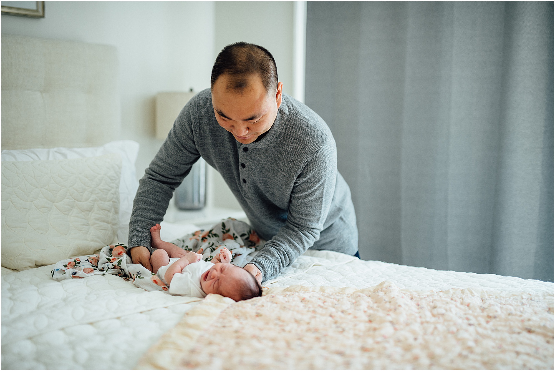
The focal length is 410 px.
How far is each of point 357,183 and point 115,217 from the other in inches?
60.5

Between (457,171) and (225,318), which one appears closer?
(225,318)

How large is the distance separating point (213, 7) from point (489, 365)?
2507mm

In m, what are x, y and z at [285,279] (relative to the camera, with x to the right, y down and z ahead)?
(0.03, 0.28, 1.23)

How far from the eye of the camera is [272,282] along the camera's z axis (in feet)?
3.94

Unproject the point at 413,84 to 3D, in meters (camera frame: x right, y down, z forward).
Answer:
(0.78, -0.58, 2.32)

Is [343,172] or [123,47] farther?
[343,172]

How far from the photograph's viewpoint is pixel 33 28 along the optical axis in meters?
1.84

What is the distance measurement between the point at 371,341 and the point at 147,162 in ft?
6.07

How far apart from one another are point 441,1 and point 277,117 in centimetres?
150

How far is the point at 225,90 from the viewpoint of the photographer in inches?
41.1

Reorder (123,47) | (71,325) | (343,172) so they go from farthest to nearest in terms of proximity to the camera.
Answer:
(343,172) > (123,47) > (71,325)

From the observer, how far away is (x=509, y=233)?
202 centimetres

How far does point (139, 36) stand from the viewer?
7.31 feet

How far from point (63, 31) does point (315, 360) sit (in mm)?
1914

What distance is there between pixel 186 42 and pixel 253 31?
53 centimetres

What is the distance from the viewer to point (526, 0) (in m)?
1.91

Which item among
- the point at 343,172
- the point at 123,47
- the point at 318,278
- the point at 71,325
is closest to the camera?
the point at 71,325

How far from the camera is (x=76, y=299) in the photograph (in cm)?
100

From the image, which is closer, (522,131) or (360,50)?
(522,131)

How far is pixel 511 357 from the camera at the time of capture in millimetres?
771

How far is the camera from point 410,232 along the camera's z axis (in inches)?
93.8

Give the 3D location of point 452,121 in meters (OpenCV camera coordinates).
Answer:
(0.94, -0.34, 2.19)
